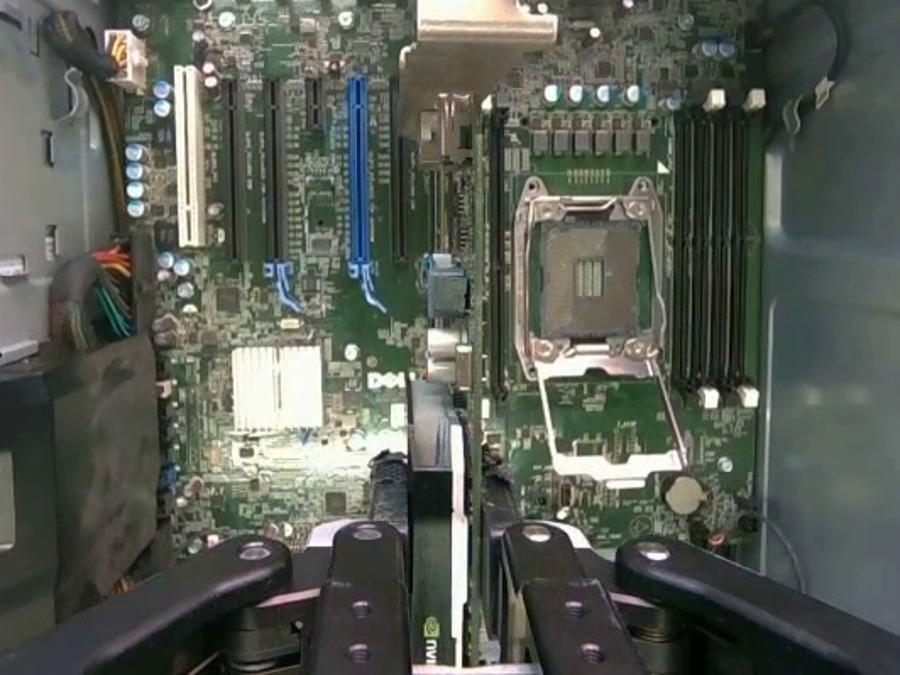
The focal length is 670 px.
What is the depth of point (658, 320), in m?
0.339
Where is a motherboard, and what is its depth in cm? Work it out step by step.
Location: (327, 251)
Endpoints: (158, 262), (758, 245)
Size in the image = √((758 - 158)² + (262 - 245)²) = 600 px
Real size ≈ 30.3 cm
Distance from the camera = focal length · real size / size in the image = 670 · 30.3 / 600 = 33.8 cm
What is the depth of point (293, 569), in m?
0.100
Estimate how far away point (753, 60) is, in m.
0.334
